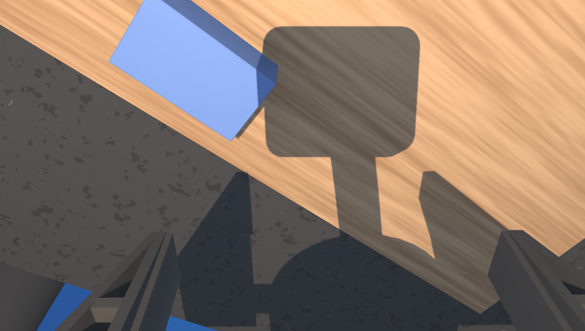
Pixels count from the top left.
(1) Find the distance between the block located at (196, 63) and the camera. Answer in centimetres. Roughly is fine. Don't use digits.
Solution: twenty-two centimetres
(2) Looking at this photo, what's the depth of point (161, 37)? Answer in centimetres. Roughly is fine. Don't use digits.
Solution: twenty-one centimetres
(3) Point (543, 229): more than 20 centimetres from the lens or not?
Solution: yes
(4) Point (271, 205) is how far from the block located at (196, 63)? Answer in centimetres. Roughly is fine. Don't use digits.
Solution: twelve centimetres
(5) Find the distance between point (543, 229) and point (483, 214). Answer in centimetres. Roughly is fine. Don't use digits.
Solution: five centimetres
